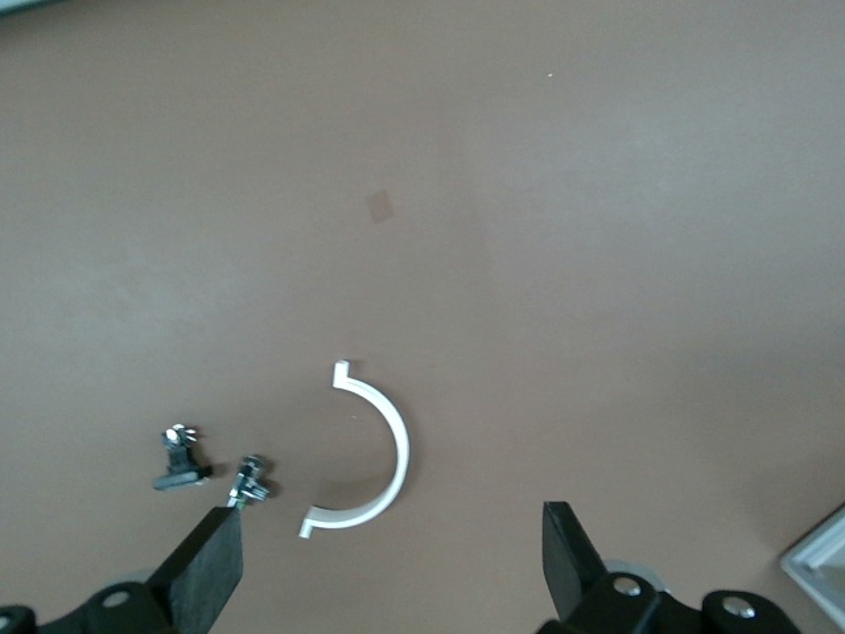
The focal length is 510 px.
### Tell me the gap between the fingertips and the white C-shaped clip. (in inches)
Around 16.6 in, I'd say.

